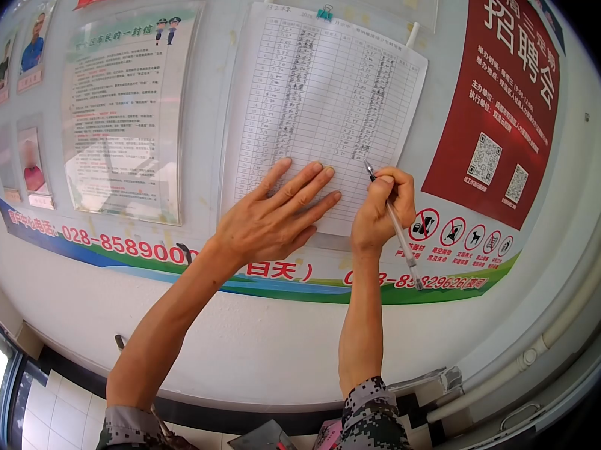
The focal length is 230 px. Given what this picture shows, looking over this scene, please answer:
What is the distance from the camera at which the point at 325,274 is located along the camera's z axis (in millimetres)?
379

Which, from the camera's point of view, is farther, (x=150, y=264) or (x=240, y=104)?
(x=150, y=264)

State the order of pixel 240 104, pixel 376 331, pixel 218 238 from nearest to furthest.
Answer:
pixel 240 104, pixel 218 238, pixel 376 331

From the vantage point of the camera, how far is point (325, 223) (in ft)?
1.023

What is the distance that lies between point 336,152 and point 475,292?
0.591m

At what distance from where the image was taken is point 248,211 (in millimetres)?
264

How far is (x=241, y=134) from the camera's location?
23.5cm

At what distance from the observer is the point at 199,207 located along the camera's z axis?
0.286 metres

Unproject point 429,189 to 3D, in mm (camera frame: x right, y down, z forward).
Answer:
(195, -54, 307)

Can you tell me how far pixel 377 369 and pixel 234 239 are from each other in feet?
0.992

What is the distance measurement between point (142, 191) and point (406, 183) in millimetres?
327

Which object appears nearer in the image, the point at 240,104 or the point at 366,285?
the point at 240,104

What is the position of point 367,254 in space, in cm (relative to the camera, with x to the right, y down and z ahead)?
(8.4, 3.7, 28.2)

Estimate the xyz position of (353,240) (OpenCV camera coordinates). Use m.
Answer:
(0.066, 0.019, 0.281)

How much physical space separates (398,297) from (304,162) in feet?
1.170

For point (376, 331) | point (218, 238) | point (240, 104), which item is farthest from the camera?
point (376, 331)

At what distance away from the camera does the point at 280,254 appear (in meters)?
0.295

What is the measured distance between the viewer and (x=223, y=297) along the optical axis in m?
0.403

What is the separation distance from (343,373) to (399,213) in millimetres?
272

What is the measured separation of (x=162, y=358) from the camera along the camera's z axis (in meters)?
0.194

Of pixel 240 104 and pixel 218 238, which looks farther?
pixel 218 238

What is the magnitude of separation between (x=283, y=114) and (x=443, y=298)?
0.549 meters

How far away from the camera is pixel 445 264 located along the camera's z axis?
40.7 centimetres
